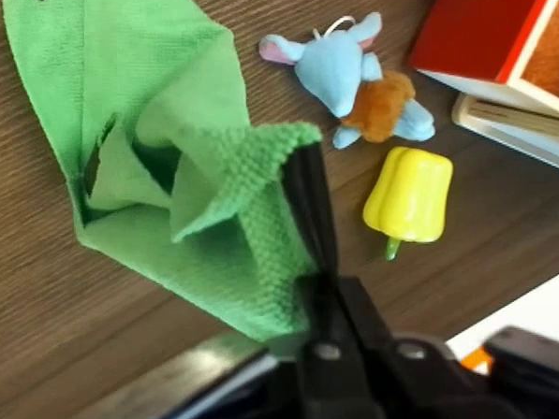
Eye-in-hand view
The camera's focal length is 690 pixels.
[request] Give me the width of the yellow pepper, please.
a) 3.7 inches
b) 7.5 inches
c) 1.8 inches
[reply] c)
